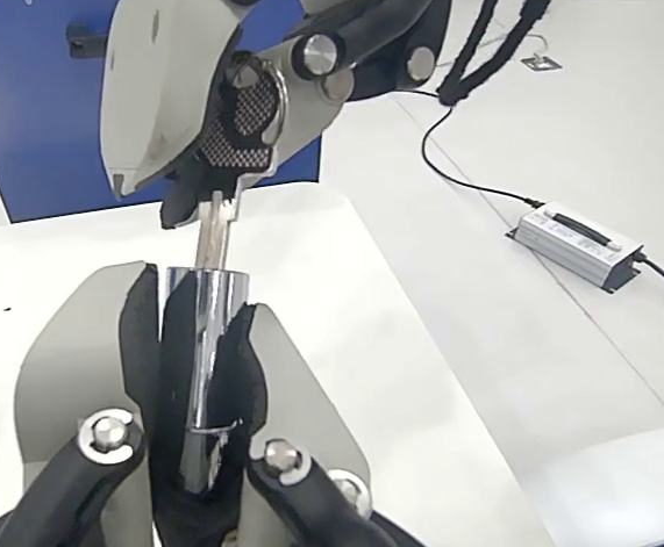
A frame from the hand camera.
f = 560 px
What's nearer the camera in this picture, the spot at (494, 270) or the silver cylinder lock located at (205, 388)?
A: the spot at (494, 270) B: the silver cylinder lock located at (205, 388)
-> B: the silver cylinder lock located at (205, 388)
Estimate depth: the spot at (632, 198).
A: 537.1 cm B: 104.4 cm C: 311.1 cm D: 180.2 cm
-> D: 180.2 cm
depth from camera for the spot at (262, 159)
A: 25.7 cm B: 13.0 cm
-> B: 13.0 cm
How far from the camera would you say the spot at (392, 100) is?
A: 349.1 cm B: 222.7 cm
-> B: 222.7 cm
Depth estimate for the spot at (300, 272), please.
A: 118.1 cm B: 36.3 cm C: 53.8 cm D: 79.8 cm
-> C: 53.8 cm
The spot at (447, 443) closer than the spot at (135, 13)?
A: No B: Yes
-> A: No
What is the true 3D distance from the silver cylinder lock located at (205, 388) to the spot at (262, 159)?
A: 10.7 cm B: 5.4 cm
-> B: 5.4 cm
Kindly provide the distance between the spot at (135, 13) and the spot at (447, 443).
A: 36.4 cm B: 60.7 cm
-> A: 36.4 cm
